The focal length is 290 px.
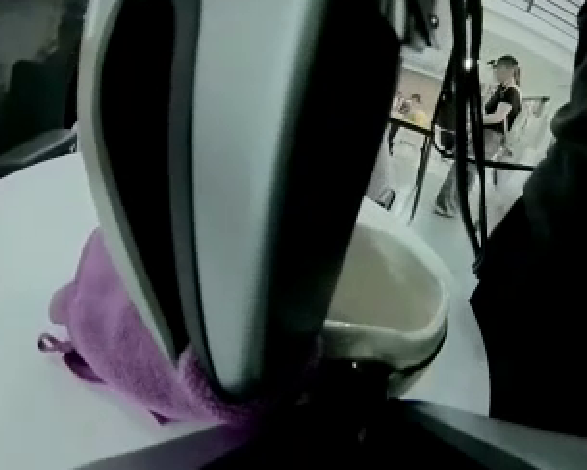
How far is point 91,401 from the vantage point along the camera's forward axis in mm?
120

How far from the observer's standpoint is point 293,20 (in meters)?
0.04

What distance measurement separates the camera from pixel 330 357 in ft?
0.24

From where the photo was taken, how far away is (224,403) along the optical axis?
0.217 feet

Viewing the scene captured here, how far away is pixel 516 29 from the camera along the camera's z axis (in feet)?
8.98

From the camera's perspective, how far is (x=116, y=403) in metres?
0.12

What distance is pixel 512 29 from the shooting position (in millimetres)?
2757

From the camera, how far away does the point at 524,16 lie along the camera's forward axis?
261.2 centimetres
